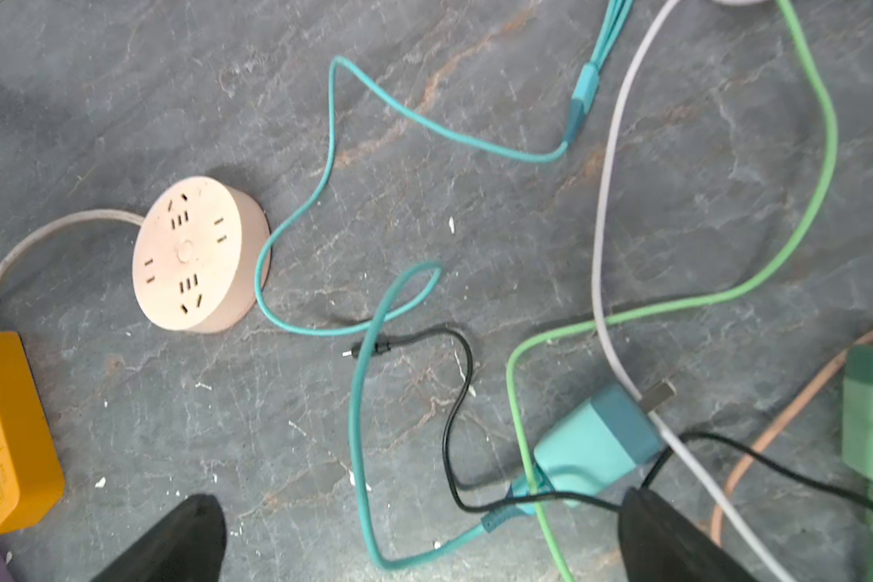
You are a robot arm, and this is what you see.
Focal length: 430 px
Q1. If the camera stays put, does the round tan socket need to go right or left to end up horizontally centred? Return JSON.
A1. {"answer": "right"}

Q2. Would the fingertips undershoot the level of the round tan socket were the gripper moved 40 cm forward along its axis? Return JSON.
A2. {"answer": false}

